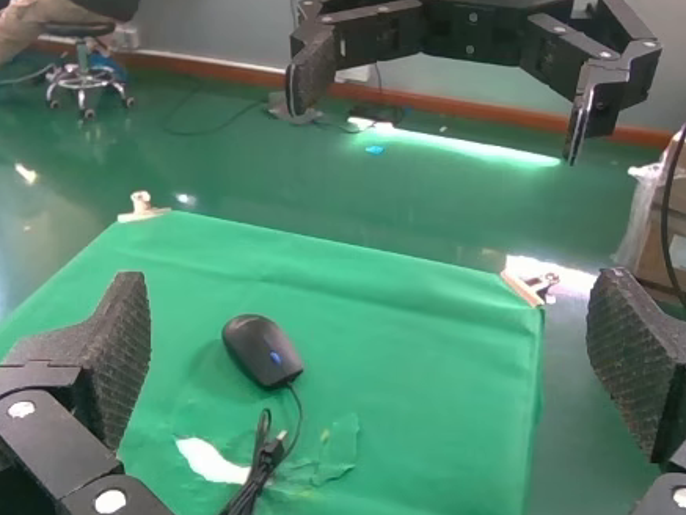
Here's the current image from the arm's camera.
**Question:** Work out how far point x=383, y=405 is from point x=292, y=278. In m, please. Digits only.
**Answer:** 0.24

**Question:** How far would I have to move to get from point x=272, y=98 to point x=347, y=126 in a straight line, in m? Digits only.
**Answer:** 0.54

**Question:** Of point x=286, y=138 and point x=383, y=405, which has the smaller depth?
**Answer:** point x=383, y=405

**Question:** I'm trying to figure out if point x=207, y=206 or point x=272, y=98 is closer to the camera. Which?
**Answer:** point x=207, y=206

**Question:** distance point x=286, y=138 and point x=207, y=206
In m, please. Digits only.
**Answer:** 0.65

